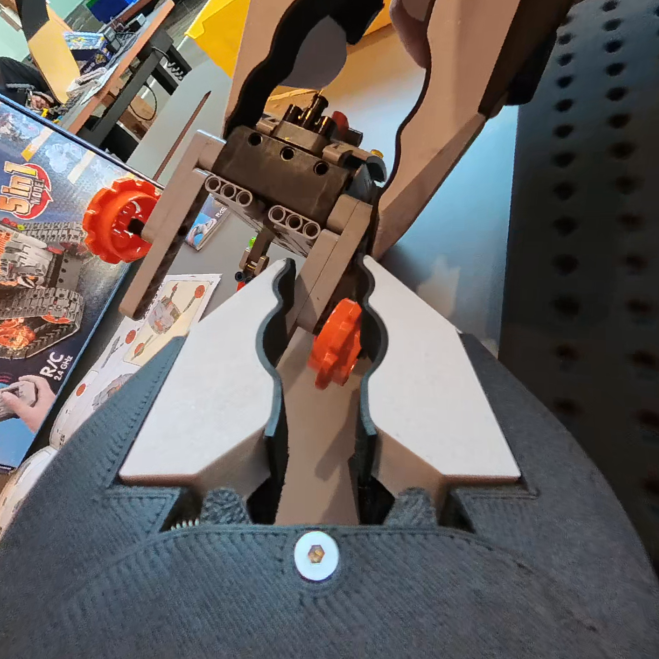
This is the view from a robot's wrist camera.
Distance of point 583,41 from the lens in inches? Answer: About 8.5 inches.
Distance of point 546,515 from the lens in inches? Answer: About 2.4 inches.
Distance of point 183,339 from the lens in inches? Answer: About 3.7 inches.
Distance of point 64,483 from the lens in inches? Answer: About 2.6 inches.
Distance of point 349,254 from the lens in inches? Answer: About 5.6 inches.
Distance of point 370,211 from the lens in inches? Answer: About 5.6 inches.
